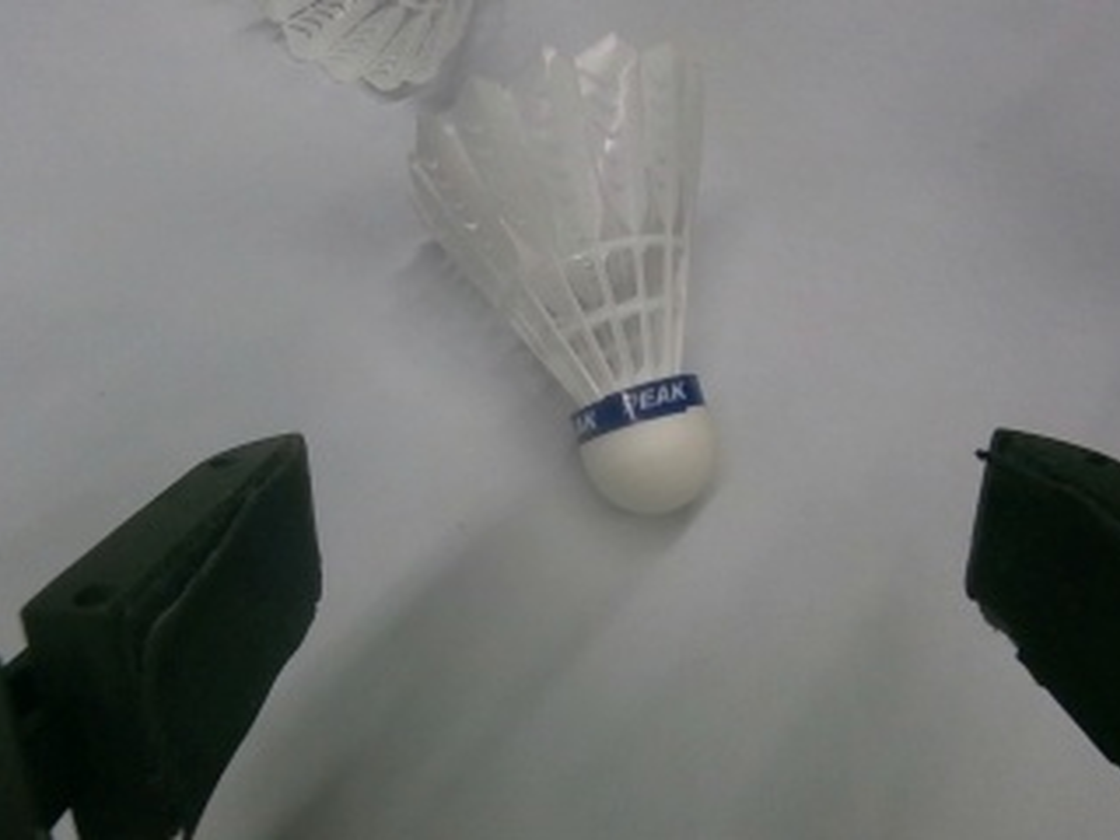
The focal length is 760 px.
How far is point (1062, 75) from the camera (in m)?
0.254
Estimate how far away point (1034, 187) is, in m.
0.225
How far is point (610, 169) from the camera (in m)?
0.135
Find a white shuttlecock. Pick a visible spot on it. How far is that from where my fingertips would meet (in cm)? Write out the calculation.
Where the fingertips would meet: pixel (632, 470), depth ≈ 11.4 cm
White shuttlecock: pixel (379, 43), depth ≈ 19.7 cm
Forward = object depth - fingertip depth = 19.7 - 11.4 = 8.3 cm
Right of the fingertips ≈ -5.9 cm
Down from the fingertips ≈ -10.6 cm
Straight-line distance = √(forward² + right² + down²) = √(8.3² + (-5.9)² + (-10.6)²) = 14.7 cm
